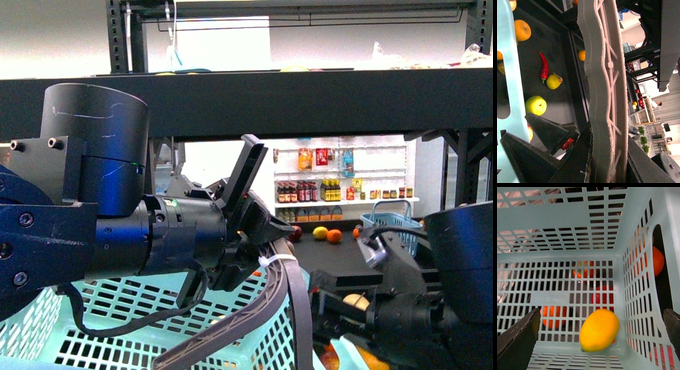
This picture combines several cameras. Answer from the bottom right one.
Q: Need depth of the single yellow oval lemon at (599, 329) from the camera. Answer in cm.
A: approximately 26.3 cm
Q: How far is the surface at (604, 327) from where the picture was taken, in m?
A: approximately 0.265 m
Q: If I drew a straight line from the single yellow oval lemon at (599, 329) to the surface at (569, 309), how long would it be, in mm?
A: approximately 94 mm
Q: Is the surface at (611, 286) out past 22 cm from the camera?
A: yep
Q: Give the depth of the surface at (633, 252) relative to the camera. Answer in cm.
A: approximately 26.0 cm
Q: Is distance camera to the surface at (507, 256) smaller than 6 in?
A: nope
